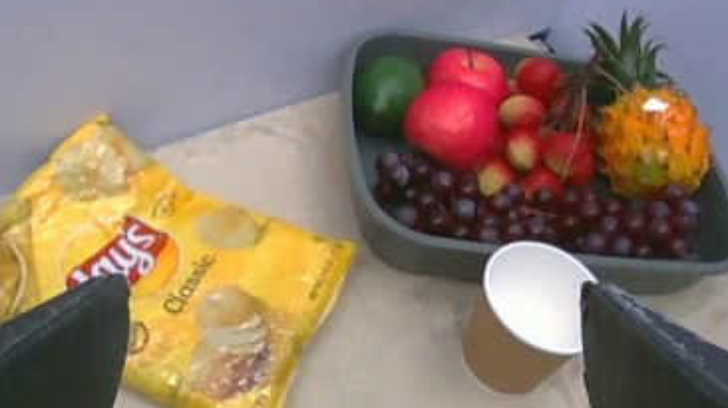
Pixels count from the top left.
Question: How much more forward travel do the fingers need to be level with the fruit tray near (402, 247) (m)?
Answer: 0.266 m.

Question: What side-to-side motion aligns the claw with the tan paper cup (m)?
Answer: Right 0.090 m.

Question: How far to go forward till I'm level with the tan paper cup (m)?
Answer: 0.170 m.

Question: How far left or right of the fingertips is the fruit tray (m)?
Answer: Right 0.016 m.

